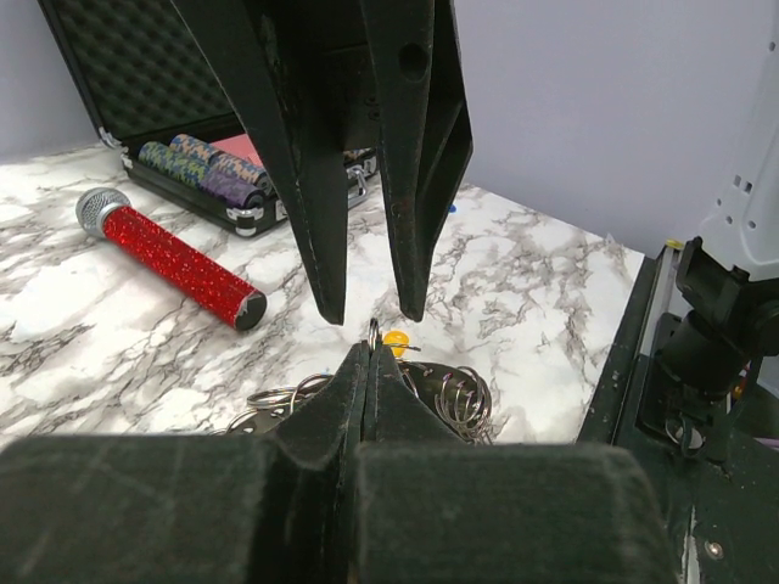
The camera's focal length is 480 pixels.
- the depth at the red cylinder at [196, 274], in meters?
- 0.416 meters
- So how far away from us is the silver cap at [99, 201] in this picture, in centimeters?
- 45.7 centimeters
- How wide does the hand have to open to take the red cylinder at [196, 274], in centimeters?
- 3.7 centimeters
